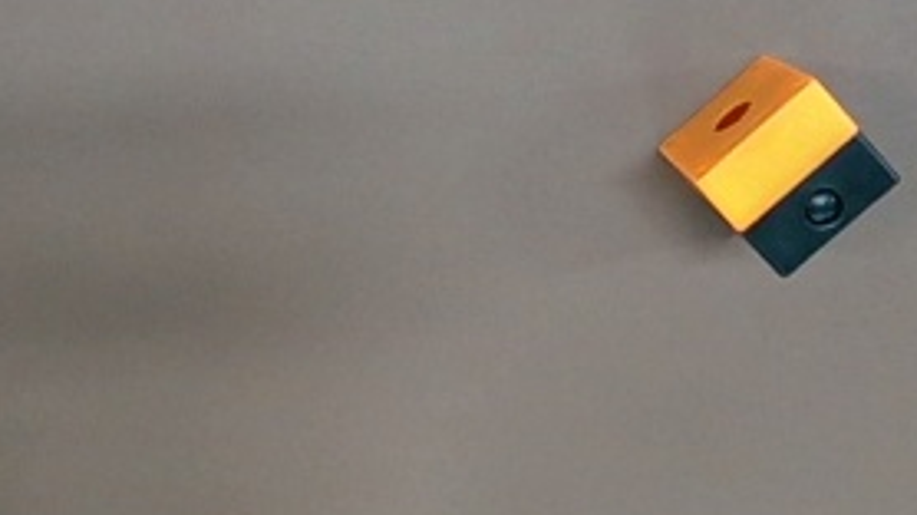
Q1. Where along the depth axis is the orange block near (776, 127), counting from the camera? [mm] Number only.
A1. 576

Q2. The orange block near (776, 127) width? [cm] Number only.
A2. 7.1

